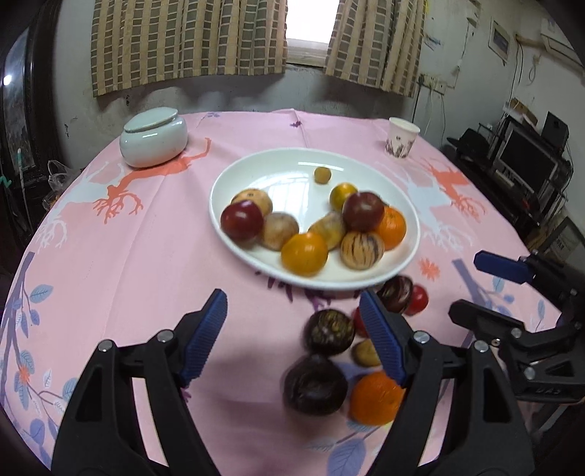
The orange @ (377, 398) appears at a camera distance of 11 cm.
The paper cup @ (401, 142) appears at a camera distance of 41 cm.
The pale lidded jar @ (154, 136) appears at a camera distance of 30 cm.
The striped melon @ (362, 250) appears at a camera distance of 20 cm.
The white plate @ (285, 164) appears at a camera distance of 34 cm.
The surface at (296, 130) appears at a camera distance of 46 cm.
Given the surface at (270, 174) and the surface at (368, 103), the farther one from the lens is the surface at (368, 103).
The surface at (152, 188) appears at a camera distance of 29 cm.
